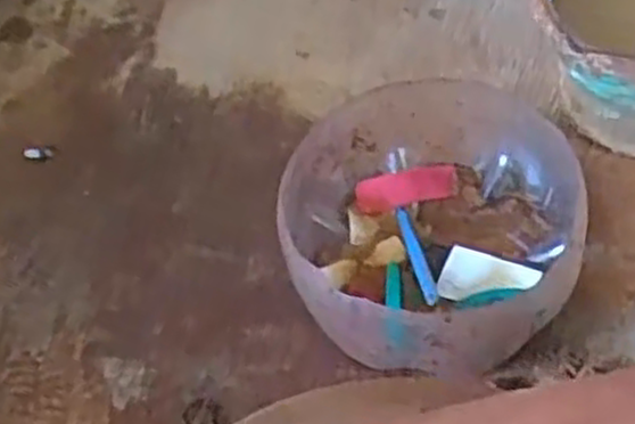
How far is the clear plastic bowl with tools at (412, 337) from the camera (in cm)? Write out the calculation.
Edges: (276, 226), (587, 226)
Actual span ≈ 26.4 cm
Span in pixels = 587 − 276 = 311 px
Focal length ≈ 880 px
Distance from the camera = focal length × actual span / span in pixels = 880 × 26.4 / 311 = 74.7 cm
